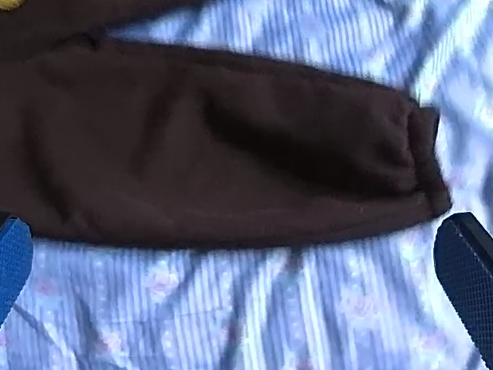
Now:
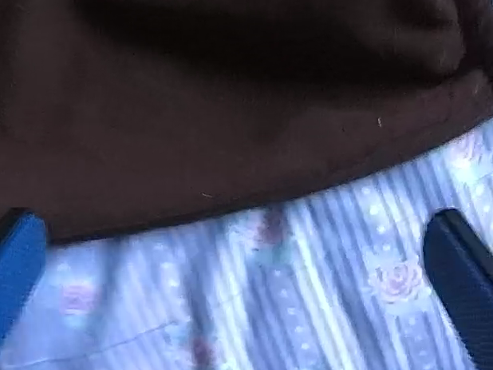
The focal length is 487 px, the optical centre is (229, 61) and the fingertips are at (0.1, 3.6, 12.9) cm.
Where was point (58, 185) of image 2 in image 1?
[170, 214]
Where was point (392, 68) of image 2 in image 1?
[372, 184]
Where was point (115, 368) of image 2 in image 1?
[177, 330]
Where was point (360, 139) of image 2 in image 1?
[349, 218]
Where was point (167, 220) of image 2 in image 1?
[232, 246]
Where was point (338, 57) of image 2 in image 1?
[343, 173]
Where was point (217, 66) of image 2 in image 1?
[277, 166]
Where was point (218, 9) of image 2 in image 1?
[286, 136]
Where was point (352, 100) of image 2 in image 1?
[348, 197]
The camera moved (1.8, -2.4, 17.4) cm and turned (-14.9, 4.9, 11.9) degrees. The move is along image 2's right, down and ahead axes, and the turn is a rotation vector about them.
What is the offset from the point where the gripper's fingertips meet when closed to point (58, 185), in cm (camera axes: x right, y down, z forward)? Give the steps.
In image 1: (170, 214)
Lens distortion: too large to triangulate
Estimated depth ≈ 20.2 cm
Right of the camera ≈ -7.6 cm
Down from the camera ≈ 5.5 cm
Offset = (right, down, depth) - fingertips = (-7.6, 5.5, 20.2) - (0.1, 3.6, 12.9) = (-7.7, 1.9, 7.3) cm
Would the fingertips close on that exact spot? no
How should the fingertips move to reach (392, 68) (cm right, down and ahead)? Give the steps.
In image 1: (372, 184)
Lens distortion: too large to triangulate
Estimated depth ≈ 18.7 cm
Right of the camera ≈ 6.5 cm
Down from the camera ≈ 0.3 cm
Offset = (right, down, depth) - fingertips = (6.5, 0.3, 18.7) - (0.1, 3.6, 12.9) = (6.4, -3.3, 5.8) cm
Would the fingertips close on that exact spot? no
